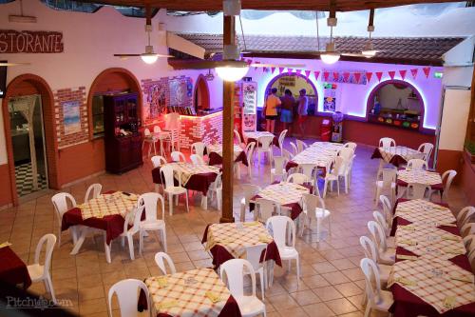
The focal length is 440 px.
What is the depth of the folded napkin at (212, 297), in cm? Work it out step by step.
Edge pixels: (207, 291), (219, 301)
Physical size ≈ 18.6 cm
Size in pixels = √((219 - 207)² + (301 - 291)²) = 16 px
Depth = focal length · physical size / size in pixels = 440 · 18.6 / 16 = 511.5 cm
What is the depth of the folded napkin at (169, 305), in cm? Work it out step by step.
Edge pixels: (158, 305), (177, 303)
Physical size ≈ 21.2 cm
Size in pixels = √((177 - 158)² + (305 - 303)²) = 19 px
Depth = focal length · physical size / size in pixels = 440 · 21.2 / 19 = 490.9 cm
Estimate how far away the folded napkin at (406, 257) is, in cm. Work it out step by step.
Edge pixels: (395, 257), (418, 258)
Physical size ≈ 30.7 cm
Size in pixels = √((418 - 395)² + (258 - 257)²) = 23 px
Depth = focal length · physical size / size in pixels = 440 · 30.7 / 23 = 587.3 cm
